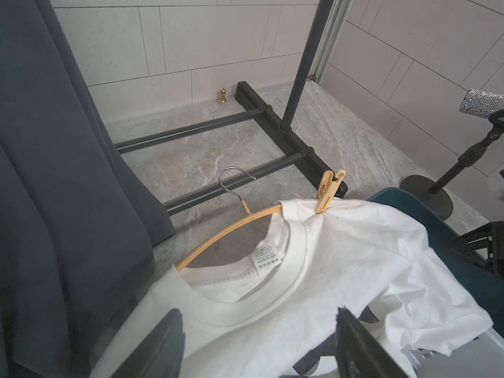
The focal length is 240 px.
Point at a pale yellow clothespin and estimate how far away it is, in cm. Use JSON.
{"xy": [328, 187], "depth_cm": 31.0}
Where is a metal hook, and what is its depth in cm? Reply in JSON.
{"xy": [242, 170], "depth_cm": 47.0}
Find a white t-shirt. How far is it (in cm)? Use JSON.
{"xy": [354, 254], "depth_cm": 28.1}
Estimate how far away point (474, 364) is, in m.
0.28
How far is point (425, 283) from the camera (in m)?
0.29
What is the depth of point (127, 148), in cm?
44.5
